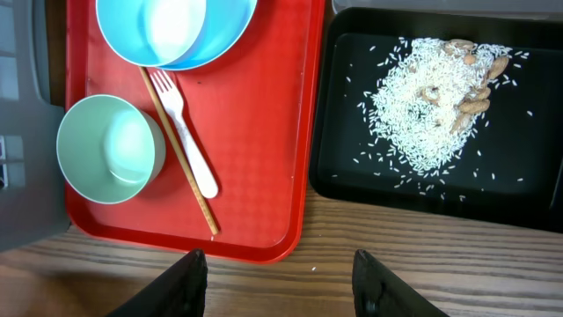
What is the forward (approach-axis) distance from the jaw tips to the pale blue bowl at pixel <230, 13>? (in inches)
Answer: 11.0 in.
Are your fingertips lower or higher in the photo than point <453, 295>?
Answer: Higher.
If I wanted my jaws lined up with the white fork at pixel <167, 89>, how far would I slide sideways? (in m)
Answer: Left 0.132 m.
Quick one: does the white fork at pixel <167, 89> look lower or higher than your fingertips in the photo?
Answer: Higher.
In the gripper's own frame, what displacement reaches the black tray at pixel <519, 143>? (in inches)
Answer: Right 9.8 in, down 1.5 in, forward 8.0 in.
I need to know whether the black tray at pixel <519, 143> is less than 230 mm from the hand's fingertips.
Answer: No.
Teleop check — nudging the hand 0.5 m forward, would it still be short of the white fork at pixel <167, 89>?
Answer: No.
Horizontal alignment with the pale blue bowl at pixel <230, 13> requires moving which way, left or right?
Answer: Left.
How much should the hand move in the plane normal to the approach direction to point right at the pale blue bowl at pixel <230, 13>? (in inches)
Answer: Left 2.2 in, up 3.4 in.
